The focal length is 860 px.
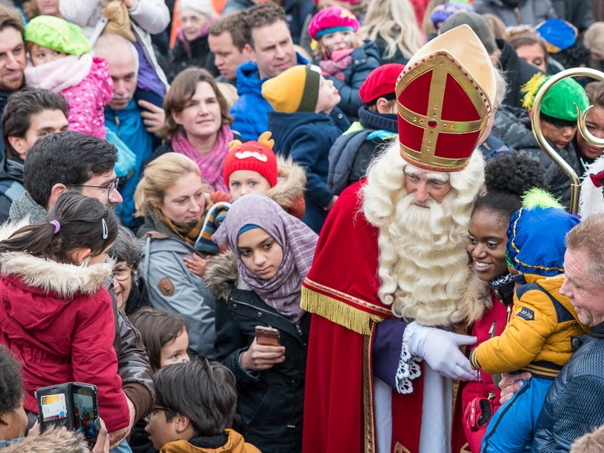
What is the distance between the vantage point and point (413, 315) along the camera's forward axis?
404 centimetres

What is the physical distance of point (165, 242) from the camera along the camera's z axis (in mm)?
5125

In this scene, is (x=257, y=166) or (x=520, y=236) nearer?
(x=520, y=236)

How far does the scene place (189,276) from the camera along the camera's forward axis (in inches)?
200

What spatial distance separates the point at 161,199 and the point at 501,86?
2.13 metres

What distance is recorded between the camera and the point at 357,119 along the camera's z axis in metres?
6.93

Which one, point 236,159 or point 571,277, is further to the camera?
point 236,159

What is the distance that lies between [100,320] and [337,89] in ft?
13.1

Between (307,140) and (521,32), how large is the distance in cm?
300

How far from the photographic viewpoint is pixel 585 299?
118 inches

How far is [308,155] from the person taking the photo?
5.87m

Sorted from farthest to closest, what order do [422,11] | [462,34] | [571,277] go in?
[422,11] > [462,34] > [571,277]

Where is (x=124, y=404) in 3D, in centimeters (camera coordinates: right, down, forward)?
(-69, 69, 336)

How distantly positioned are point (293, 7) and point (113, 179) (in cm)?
626

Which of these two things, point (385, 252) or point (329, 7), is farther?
point (329, 7)

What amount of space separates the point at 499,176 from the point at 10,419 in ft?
7.20

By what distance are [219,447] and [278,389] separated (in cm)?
87

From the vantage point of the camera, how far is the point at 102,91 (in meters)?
5.78

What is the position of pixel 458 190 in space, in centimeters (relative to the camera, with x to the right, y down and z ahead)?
(71, -16, 389)

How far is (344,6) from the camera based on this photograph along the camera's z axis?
8.76 m

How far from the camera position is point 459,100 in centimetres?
370

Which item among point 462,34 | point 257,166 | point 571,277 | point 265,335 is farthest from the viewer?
point 257,166

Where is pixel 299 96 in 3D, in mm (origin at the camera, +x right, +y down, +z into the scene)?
(-18, -893, 5942)
